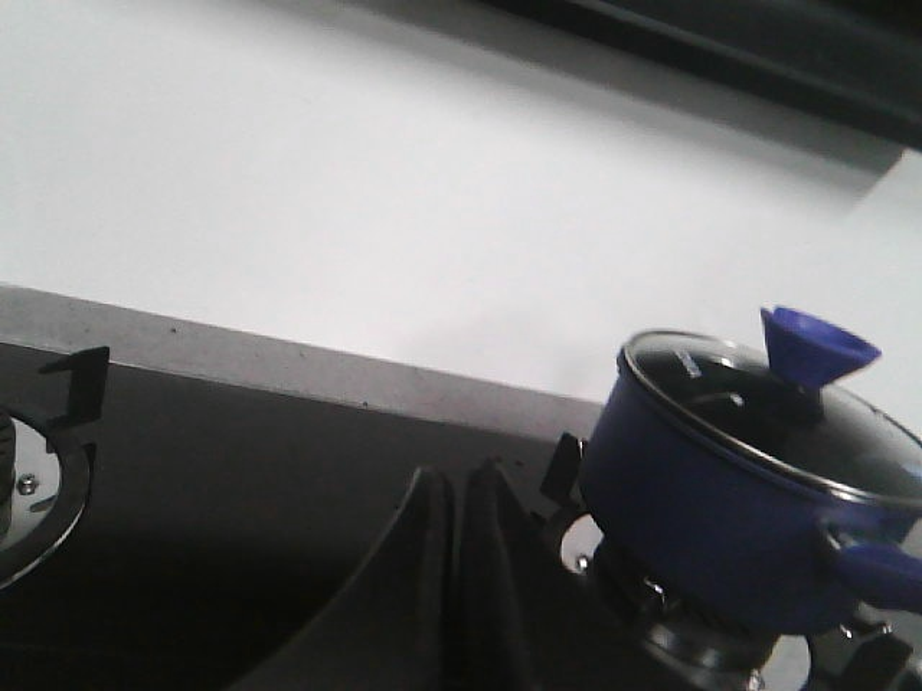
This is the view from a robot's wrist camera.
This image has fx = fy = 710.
Check the distance from my fingertips to the pot at (764, 490). No need to be exact.
Answer: about 23 centimeters
Looking down from my wrist, is the blue cone knob off to my left?
Answer: no
